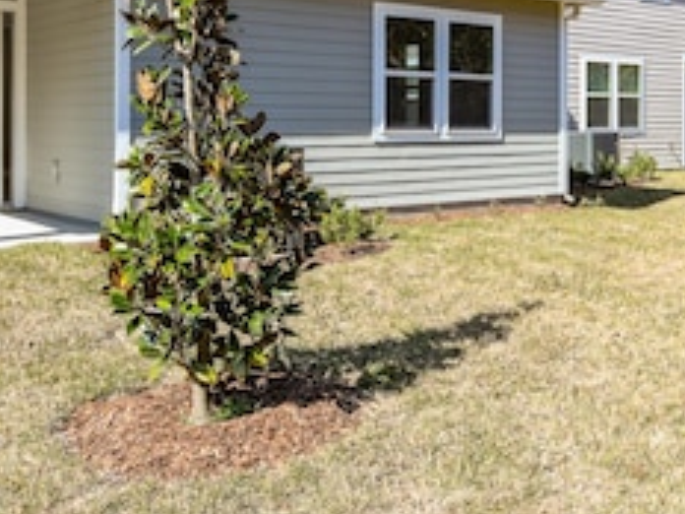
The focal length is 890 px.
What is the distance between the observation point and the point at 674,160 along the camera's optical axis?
1826cm

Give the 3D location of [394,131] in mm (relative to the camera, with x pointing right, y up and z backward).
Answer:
(683, 1622, -11521)

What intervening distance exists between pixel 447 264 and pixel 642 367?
3.45 m

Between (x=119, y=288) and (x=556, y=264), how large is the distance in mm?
5171

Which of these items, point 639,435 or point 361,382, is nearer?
point 639,435

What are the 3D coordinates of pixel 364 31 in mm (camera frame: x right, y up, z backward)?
(281, 2828, -11095)

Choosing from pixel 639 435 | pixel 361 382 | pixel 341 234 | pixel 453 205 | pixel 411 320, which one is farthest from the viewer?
pixel 453 205

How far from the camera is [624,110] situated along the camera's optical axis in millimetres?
17335

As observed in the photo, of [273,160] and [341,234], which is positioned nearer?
[273,160]

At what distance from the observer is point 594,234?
10.5 meters

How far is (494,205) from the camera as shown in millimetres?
12467

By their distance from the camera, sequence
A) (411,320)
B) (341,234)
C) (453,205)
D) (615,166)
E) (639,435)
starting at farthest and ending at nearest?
1. (615,166)
2. (453,205)
3. (341,234)
4. (411,320)
5. (639,435)

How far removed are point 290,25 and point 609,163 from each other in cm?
638

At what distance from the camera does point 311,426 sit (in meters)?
4.85

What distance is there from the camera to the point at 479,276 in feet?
27.1

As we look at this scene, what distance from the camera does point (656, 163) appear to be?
57.9ft

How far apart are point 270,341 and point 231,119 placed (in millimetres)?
1102

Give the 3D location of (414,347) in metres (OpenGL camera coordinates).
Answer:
(0.52, -0.59, -6.17)

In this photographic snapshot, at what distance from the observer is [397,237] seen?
1027 cm

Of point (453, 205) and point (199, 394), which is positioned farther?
point (453, 205)

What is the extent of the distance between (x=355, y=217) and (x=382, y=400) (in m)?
4.90

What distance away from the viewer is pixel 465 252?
30.8 feet

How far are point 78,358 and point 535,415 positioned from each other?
2.99m
